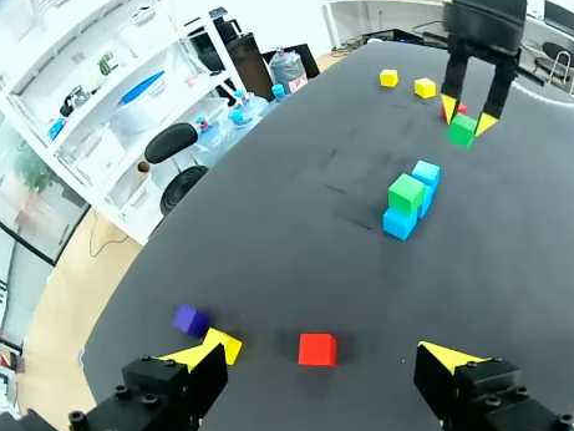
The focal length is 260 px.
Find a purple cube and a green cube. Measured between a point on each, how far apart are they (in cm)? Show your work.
Purple cube: pixel (192, 322), depth ≈ 27.6 cm
Green cube: pixel (405, 193), depth ≈ 25.6 cm
Difference in the image plane ≈ 27.9 cm
Depth difference = 27.6 − 25.6 = 2.0 cm
Straight-line distance = √(difference in the image plane² + depth difference²) = √(27.9² + 2.0²) = 28.0 cm
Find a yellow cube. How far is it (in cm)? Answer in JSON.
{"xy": [425, 87], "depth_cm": 40.6}
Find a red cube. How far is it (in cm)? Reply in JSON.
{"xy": [316, 346], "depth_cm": 23.2}
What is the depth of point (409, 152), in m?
0.362
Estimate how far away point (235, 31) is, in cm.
136.4
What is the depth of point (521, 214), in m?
0.271
